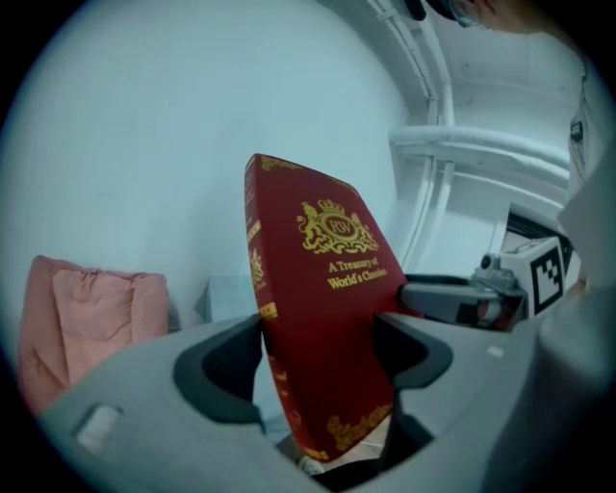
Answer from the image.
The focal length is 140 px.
From where this photo was taken, how far away is the surface at (276, 115) in inches? Roughly is fine.

The camera is separated from the surface at (276, 115) by 20 inches.

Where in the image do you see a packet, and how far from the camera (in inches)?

I don't see a packet.

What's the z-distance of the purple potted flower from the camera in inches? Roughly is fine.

I'd need a view that shows the purple potted flower, and this one doesn't.

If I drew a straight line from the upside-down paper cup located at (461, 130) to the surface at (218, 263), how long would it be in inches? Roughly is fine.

I don't see an upside-down paper cup.

Estimate the distance between the camera and the surface at (362, 129). In inches, please. Roughly is fine.

The surface at (362, 129) sits 33 inches from the camera.

